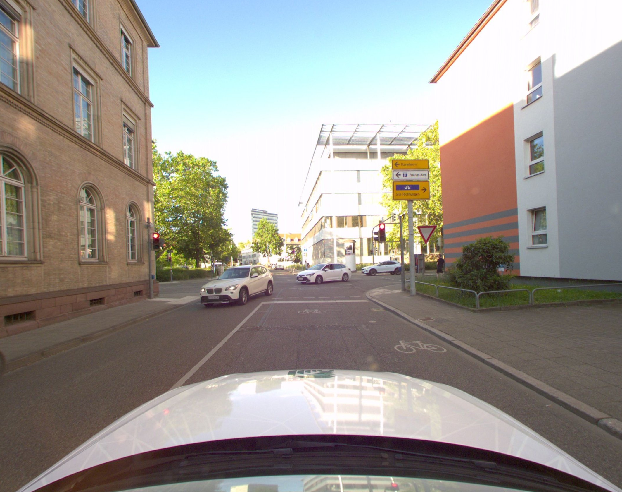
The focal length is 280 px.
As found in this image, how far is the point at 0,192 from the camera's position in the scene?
7.07 metres

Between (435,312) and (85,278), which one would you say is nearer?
(435,312)

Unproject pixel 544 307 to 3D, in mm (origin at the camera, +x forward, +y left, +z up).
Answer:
(7436, -6141, -1589)

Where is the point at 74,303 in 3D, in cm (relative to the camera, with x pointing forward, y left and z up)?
(882, 750, -179)

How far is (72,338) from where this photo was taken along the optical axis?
20.6 ft

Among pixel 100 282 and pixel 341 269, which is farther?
pixel 341 269

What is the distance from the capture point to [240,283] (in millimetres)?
11089

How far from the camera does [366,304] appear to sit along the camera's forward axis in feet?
34.2

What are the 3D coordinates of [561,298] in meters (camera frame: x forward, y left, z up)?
(7.78, -6.84, -1.43)

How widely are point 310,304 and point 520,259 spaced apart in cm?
895

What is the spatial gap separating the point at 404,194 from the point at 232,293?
25.3 ft

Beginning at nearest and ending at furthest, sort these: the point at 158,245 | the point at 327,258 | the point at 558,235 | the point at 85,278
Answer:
the point at 85,278, the point at 558,235, the point at 158,245, the point at 327,258

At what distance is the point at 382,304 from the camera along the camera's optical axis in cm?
1010

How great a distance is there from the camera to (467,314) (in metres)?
7.26

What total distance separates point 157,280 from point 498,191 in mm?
17211

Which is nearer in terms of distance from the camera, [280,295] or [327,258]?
[280,295]

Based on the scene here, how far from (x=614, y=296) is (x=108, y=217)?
16645 mm

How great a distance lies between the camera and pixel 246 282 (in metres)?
11.4

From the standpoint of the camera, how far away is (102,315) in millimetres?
9081

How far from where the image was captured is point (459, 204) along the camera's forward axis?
15840mm

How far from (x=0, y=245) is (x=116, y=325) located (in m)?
3.28

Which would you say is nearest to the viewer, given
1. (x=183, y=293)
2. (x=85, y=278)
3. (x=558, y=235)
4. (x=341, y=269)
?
(x=85, y=278)

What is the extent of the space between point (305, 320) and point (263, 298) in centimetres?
529
